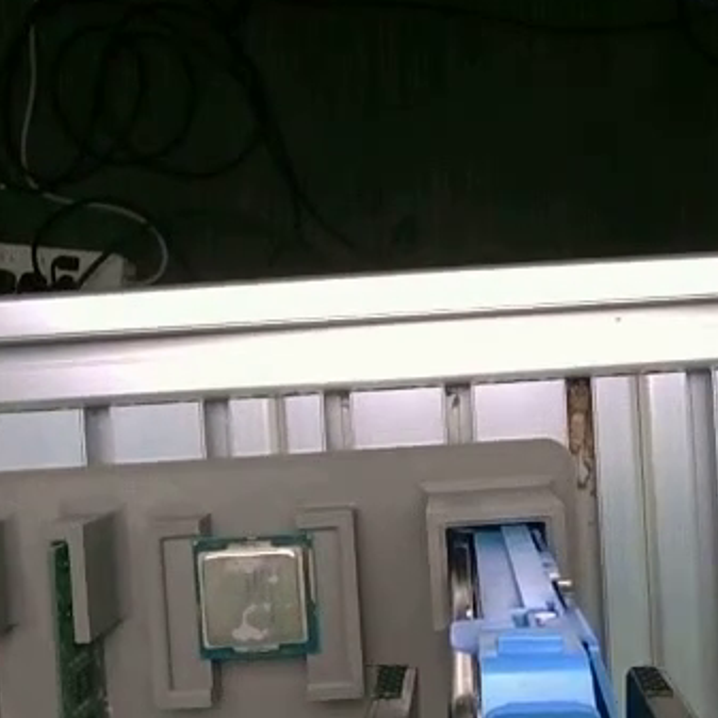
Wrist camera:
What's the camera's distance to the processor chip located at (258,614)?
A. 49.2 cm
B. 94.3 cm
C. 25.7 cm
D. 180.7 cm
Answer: C
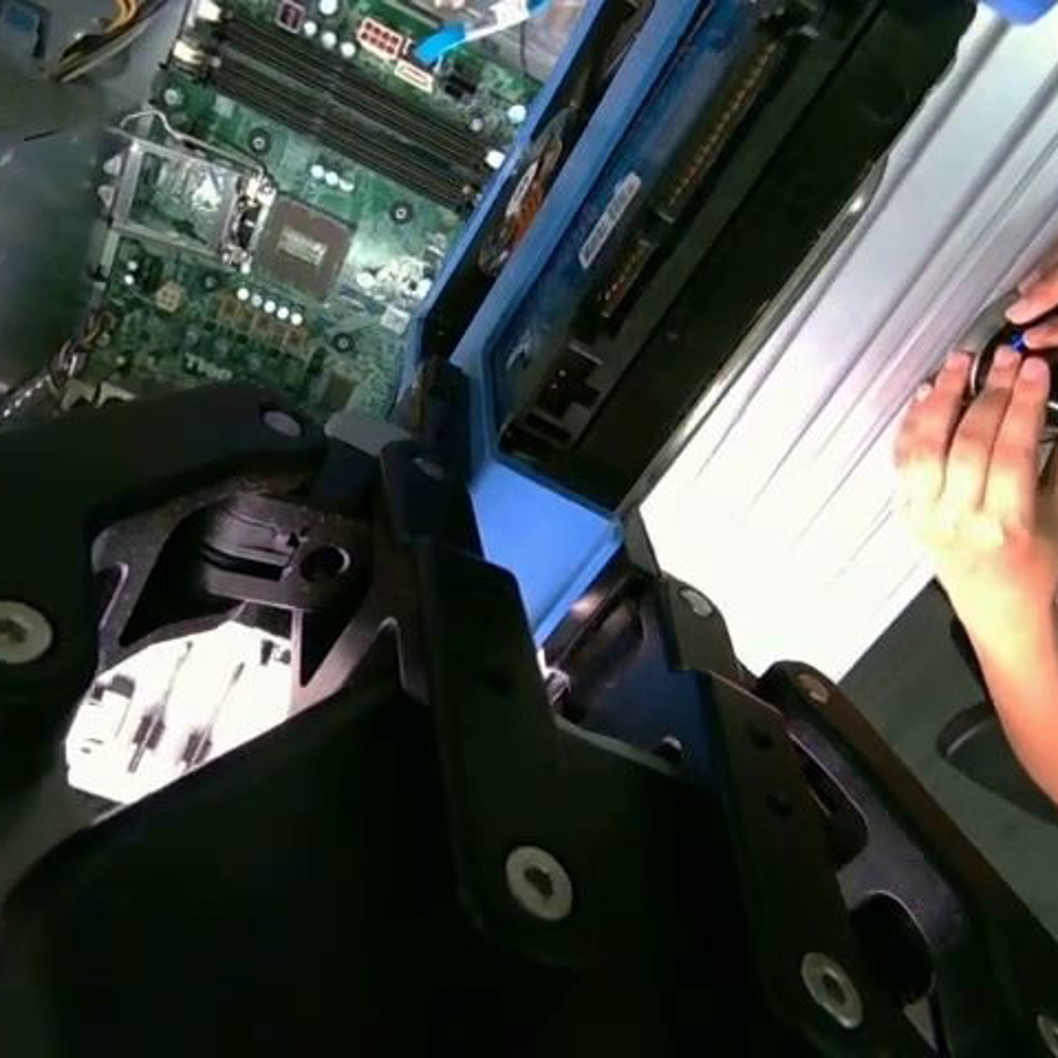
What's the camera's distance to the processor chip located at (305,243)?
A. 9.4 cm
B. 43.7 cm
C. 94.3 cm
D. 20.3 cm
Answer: B
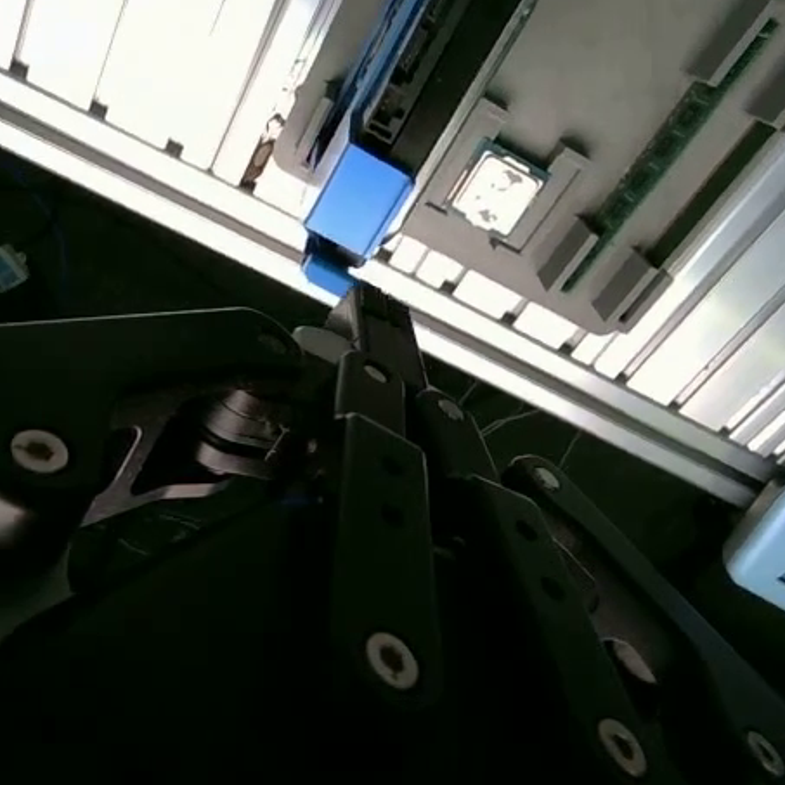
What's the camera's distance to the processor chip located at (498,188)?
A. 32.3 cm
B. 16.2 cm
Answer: A
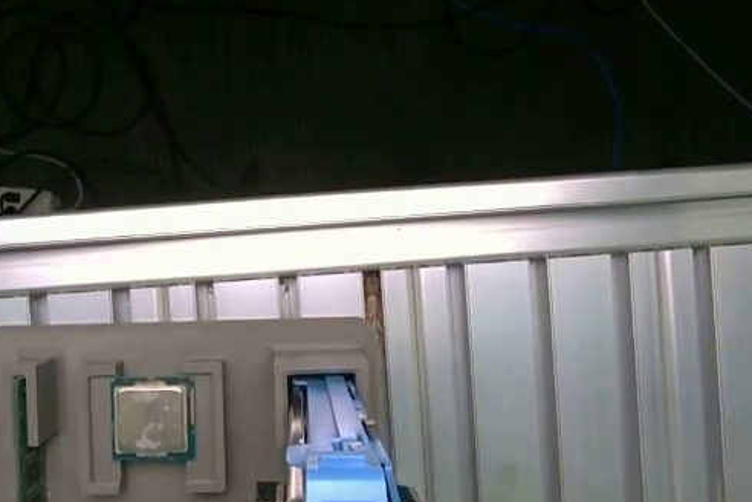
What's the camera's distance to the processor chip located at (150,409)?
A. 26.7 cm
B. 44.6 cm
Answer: A
